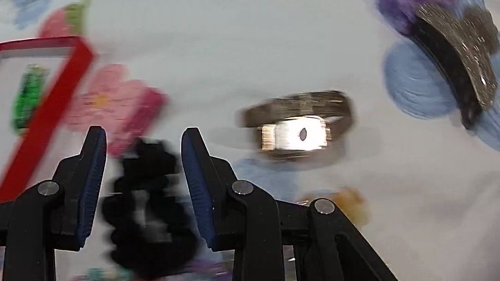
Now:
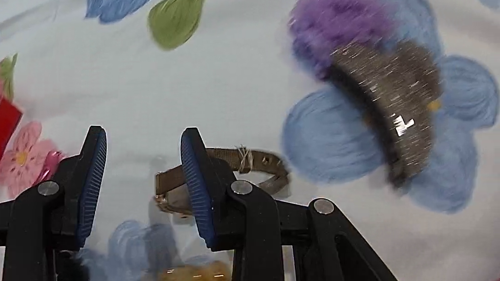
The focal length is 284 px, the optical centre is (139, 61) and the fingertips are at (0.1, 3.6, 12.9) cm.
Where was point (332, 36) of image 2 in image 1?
out of view
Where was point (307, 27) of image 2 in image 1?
out of view
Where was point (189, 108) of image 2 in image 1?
[293, 49]
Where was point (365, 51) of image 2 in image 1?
[441, 11]
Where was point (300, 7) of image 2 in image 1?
out of view
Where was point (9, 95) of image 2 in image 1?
[79, 38]
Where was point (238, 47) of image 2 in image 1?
out of view
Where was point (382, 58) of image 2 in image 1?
[455, 18]
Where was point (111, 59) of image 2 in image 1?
[206, 1]
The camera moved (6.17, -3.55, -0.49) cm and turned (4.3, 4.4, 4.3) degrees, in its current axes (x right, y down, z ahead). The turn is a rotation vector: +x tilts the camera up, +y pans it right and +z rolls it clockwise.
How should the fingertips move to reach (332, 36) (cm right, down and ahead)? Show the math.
Same point in image 1: out of view, so can't triangulate
Depth by eye ≈ 15.0 cm
Right of the camera ≈ 12.3 cm
Down from the camera ≈ -1.6 cm
From the fingertips = (right, down, depth) - fingertips = (12.3, -1.6, 15.0) - (0.1, 3.6, 12.9) = (12.2, -5.2, 2.1) cm
If I closed now, would that point be between the fingertips? no
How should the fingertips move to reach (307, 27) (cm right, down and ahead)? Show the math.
Same point in image 1: out of view, so can't triangulate
Depth by eye ≈ 16.7 cm
Right of the camera ≈ 11.4 cm
Down from the camera ≈ -2.3 cm
From the fingertips = (right, down, depth) - fingertips = (11.4, -2.3, 16.7) - (0.1, 3.6, 12.9) = (11.3, -5.9, 3.8) cm
If I closed now, would that point be between the fingertips? no
